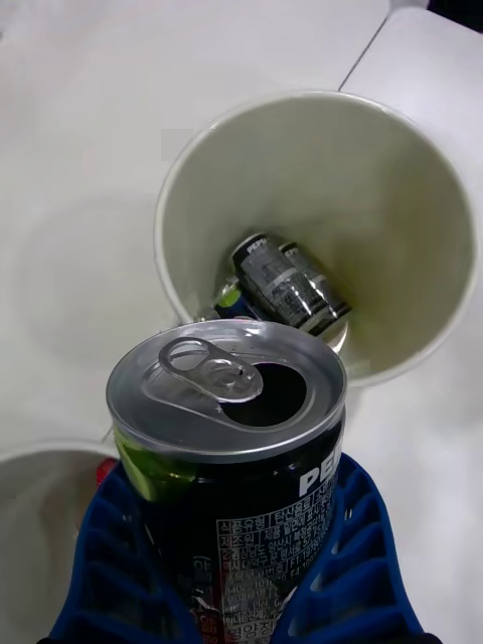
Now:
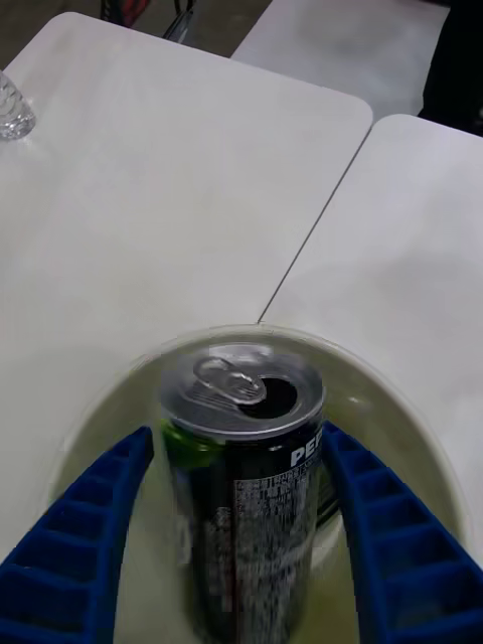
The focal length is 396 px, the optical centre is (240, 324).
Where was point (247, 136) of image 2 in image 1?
[269, 10]
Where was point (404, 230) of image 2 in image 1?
[407, 109]
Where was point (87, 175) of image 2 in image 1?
[110, 32]
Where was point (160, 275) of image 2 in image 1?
[186, 130]
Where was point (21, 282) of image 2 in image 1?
[48, 128]
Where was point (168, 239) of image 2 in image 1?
[193, 100]
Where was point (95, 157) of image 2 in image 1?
[118, 15]
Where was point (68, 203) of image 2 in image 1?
[93, 58]
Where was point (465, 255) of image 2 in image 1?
[458, 133]
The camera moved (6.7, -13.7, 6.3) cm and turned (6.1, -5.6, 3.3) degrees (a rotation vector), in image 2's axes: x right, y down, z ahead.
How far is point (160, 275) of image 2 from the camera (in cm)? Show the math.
Same point in image 1: (186, 130)
Lens distortion: small
With the camera's turn undone = (186, 130) rotated by (-6.1, 5.6, -3.3) degrees = (217, 184)
Shift in y = 184 - 275 = -91 px
Pixels from centre = 184 - 324 = -140 px
Depth = (focal length * move down - pixels from centre * move ahead) / shift = (396 * (-13.7) - (-140) * 6.3) / (-91) = (-5425.2 - (-882)) / (-91) = -4543.2 / (-91) = 49.9 cm
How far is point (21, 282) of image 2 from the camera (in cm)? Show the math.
Same point in image 1: (48, 128)
Lens distortion: small
With the camera's turn undone = (48, 128) rotated by (-6.1, 5.6, -3.3) degrees = (92, 194)
Shift in y = 194 - 282 = -88 px
Pixels from centre = 194 - 324 = -130 px
Depth = (focal length * move down - pixels from centre * move ahead) / shift = (396 * (-13.7) - (-130) * 6.3) / (-88) = (-5425.2 - (-819)) / (-88) = -4606.2 / (-88) = 52.3 cm
